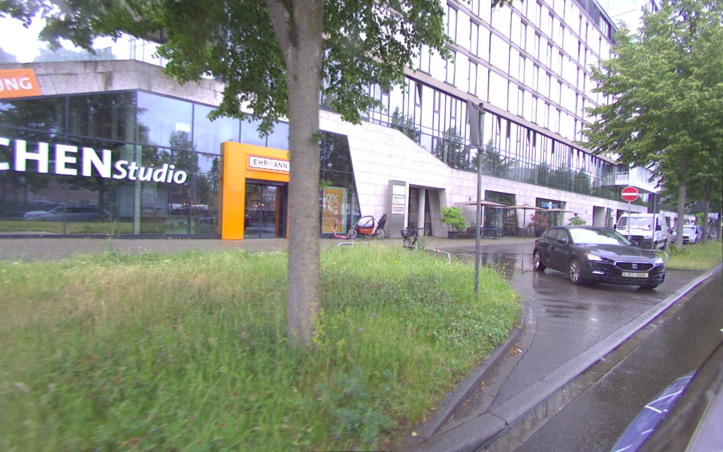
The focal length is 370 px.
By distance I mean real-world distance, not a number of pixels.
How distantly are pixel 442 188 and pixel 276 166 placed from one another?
45.5 ft

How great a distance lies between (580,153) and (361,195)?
36559 millimetres

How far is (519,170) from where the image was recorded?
34538 millimetres

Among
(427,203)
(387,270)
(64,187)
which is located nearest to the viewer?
(387,270)

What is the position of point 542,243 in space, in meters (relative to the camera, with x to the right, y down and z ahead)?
(5.70, 0.64, 11.45)

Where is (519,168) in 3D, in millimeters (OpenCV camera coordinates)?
(15036, -4707, 34511)

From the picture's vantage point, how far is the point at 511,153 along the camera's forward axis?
109 feet

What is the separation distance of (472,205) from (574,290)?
21.6 meters

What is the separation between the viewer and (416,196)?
28805 mm

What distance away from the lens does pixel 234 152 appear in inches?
624

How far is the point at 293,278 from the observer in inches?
253

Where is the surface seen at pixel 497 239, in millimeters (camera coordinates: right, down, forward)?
(10032, 1205, 26602)

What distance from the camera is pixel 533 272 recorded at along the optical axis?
10704 mm

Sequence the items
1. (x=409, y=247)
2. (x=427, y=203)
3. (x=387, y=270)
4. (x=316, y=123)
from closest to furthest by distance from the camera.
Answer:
(x=316, y=123) → (x=387, y=270) → (x=409, y=247) → (x=427, y=203)

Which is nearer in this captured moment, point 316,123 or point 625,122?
point 316,123

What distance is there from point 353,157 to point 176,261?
46.5 ft

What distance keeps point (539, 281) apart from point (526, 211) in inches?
1129

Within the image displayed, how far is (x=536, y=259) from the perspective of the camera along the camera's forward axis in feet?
38.9

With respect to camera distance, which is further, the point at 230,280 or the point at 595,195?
the point at 595,195

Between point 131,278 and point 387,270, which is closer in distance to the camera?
point 131,278

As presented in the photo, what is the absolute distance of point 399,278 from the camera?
23.9ft

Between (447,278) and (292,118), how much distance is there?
4.91 metres

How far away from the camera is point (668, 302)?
23.7 ft
